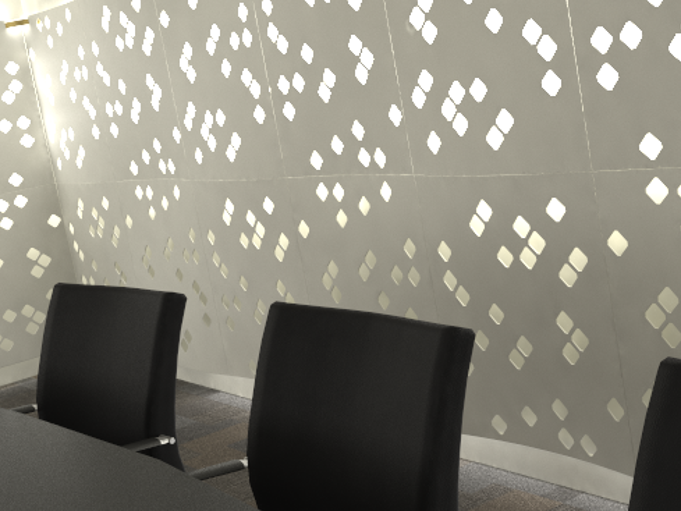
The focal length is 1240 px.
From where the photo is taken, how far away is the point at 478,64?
2.64 m

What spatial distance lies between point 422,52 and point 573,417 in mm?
884

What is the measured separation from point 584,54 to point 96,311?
1047 millimetres

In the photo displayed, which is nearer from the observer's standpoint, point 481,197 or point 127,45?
point 481,197

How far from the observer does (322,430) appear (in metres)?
1.59

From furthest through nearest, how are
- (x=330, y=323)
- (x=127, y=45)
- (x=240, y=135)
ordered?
(x=127, y=45) > (x=240, y=135) > (x=330, y=323)

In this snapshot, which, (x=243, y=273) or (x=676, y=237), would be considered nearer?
(x=676, y=237)

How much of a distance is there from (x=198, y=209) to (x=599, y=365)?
1.73 meters

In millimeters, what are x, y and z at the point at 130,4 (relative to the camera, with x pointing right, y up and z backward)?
(-672, 802, -3962)

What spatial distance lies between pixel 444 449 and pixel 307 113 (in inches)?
79.2

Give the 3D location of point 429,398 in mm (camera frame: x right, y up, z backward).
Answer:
(100, -161, -1386)

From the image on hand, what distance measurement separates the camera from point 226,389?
14.0 feet

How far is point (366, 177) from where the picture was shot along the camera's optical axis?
10.3 feet

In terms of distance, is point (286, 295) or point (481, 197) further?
point (286, 295)

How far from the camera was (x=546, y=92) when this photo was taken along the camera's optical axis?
2493mm

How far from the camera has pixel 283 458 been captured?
5.41 ft

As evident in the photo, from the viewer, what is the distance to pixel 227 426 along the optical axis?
385cm

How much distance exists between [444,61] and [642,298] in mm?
707

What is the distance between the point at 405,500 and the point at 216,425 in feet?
8.31

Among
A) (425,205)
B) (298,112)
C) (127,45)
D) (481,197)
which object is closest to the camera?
(481,197)

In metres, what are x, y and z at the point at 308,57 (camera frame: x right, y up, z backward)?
(-0.09, 0.53, -3.33)

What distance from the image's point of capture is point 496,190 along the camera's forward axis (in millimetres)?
2672

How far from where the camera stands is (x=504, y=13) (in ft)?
8.35
